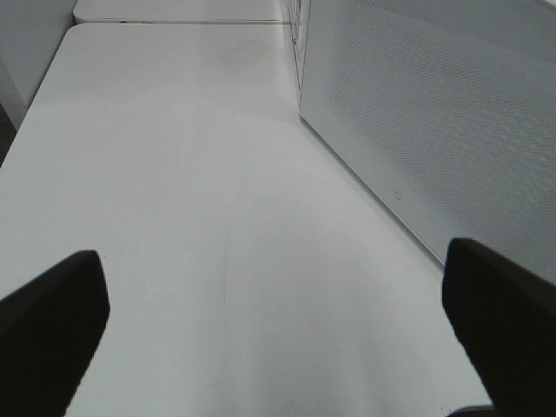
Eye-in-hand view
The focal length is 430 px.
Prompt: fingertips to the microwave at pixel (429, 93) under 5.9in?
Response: no

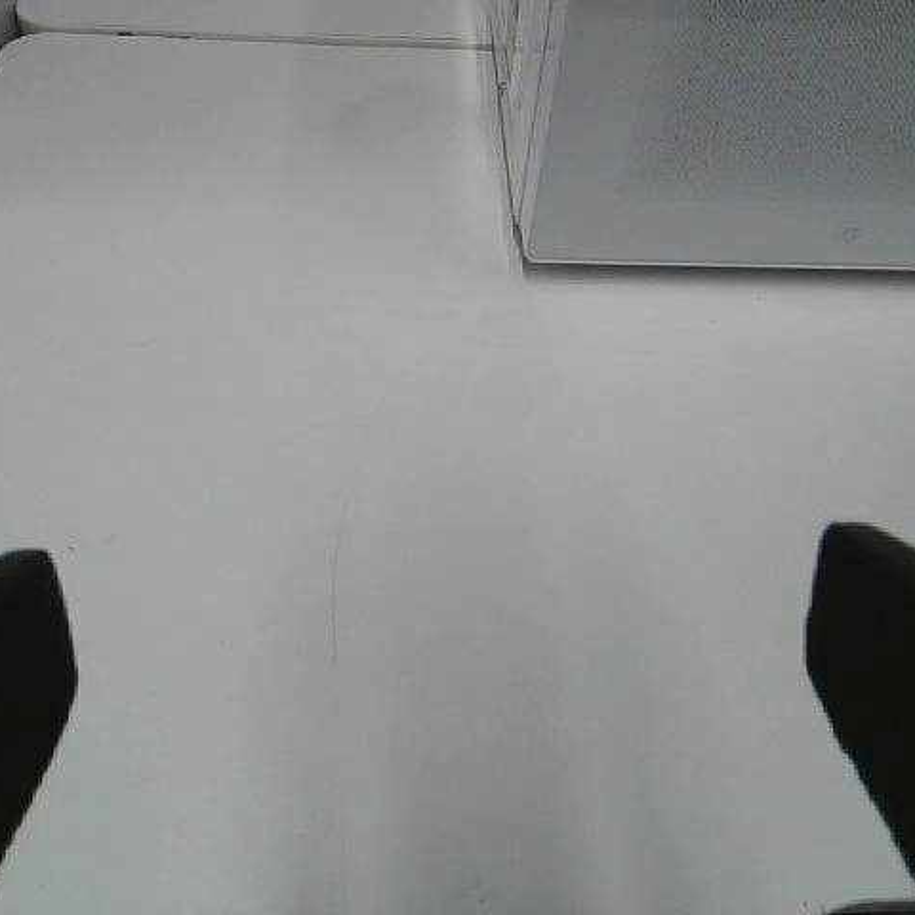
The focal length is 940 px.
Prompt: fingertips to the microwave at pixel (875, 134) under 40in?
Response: yes

